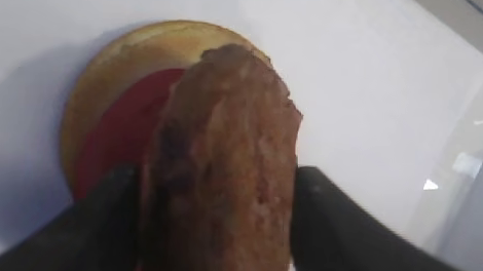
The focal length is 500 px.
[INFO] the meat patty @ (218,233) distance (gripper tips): 2.0 centimetres
